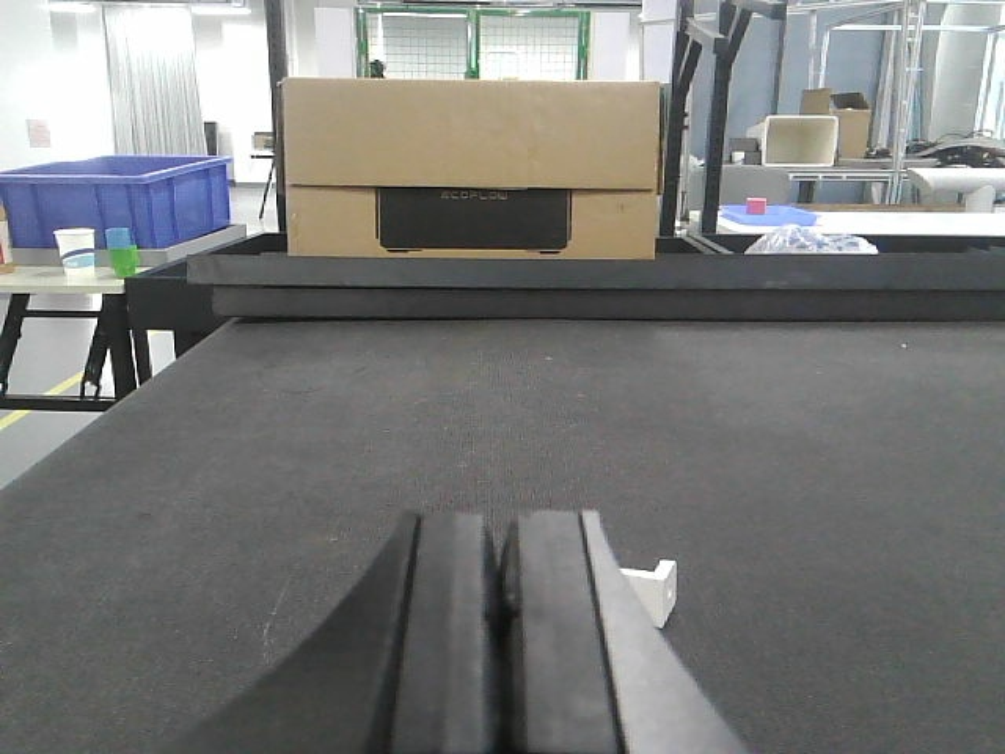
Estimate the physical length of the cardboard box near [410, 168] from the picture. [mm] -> Around 453 mm, longest side.
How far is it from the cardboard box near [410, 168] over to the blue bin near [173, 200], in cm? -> Roughly 82.5 cm.
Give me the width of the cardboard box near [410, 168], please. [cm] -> Close to 20.9 cm.
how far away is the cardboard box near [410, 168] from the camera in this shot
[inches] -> 36.7 in, roughly.
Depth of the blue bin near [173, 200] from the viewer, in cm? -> Approximately 155.6 cm.
